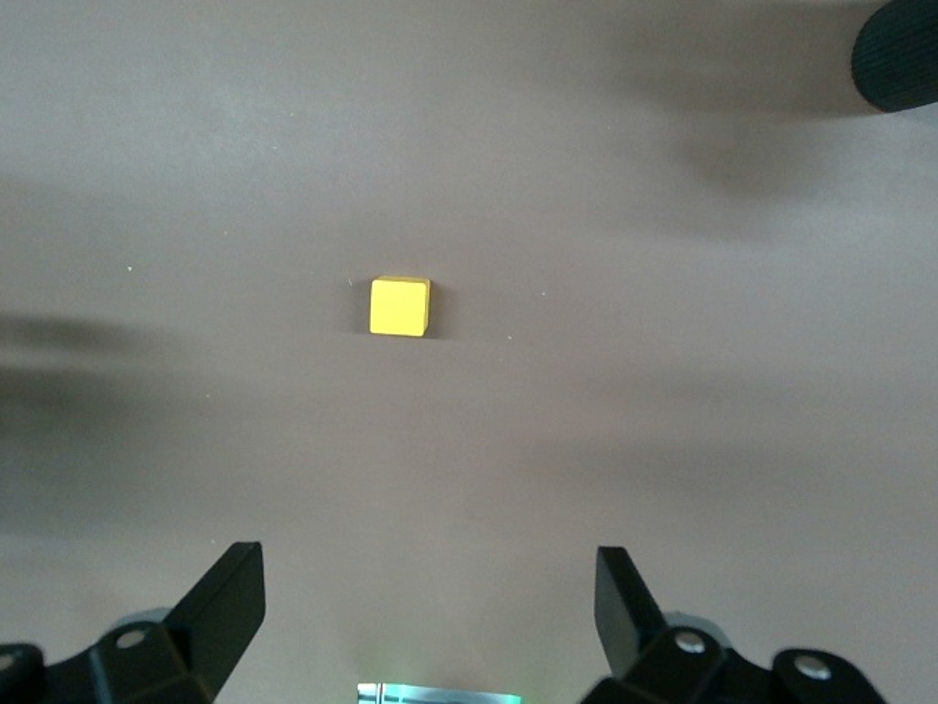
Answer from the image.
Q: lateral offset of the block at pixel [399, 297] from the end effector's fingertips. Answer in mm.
left by 52 mm
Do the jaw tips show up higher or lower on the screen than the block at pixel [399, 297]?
lower
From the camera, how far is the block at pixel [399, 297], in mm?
516 mm
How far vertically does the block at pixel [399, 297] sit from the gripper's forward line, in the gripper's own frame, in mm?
up by 70 mm
